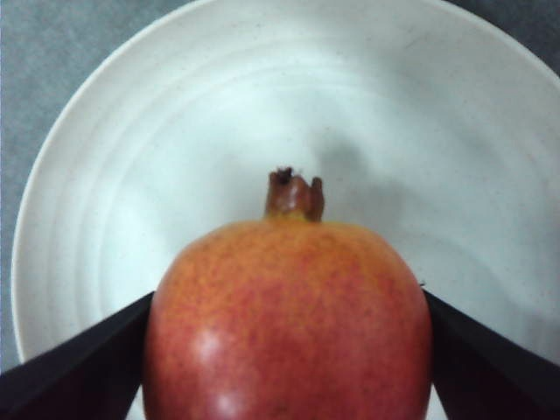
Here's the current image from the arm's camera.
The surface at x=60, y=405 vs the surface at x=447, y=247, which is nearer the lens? the surface at x=60, y=405
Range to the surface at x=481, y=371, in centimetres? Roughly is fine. 9 cm
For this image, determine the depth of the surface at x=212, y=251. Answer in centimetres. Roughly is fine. 9 cm
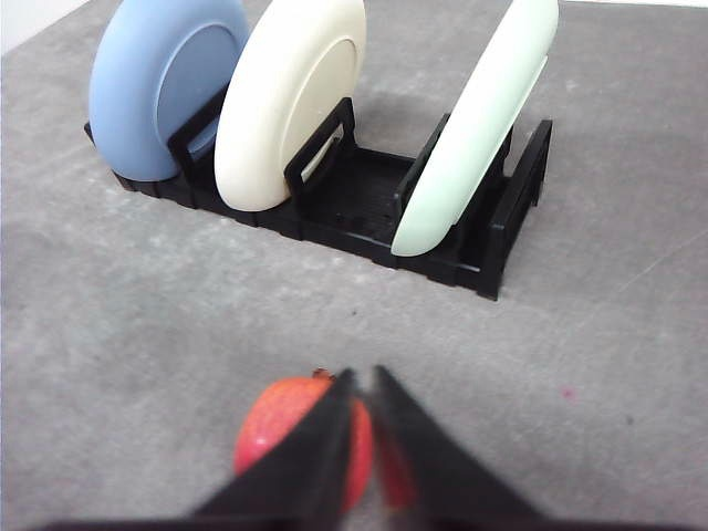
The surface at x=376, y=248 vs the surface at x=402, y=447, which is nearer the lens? the surface at x=402, y=447
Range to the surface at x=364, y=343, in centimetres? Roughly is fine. 37 cm
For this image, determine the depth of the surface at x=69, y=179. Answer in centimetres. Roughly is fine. 55 cm
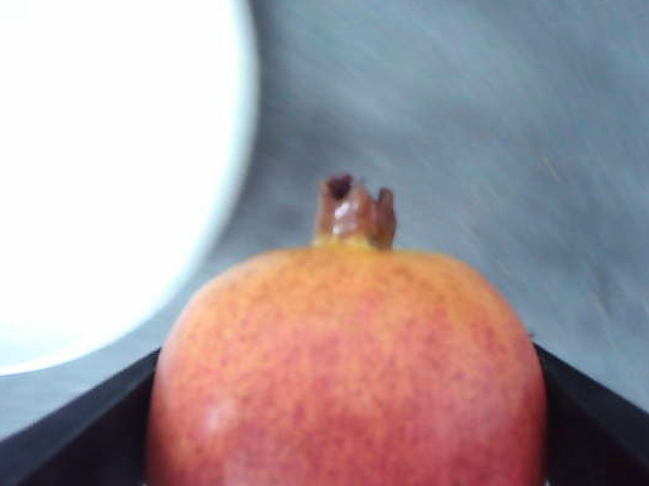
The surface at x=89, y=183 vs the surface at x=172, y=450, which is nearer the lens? the surface at x=172, y=450
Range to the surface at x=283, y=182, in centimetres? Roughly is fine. 19 cm
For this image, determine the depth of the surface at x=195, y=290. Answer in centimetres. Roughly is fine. 20 cm
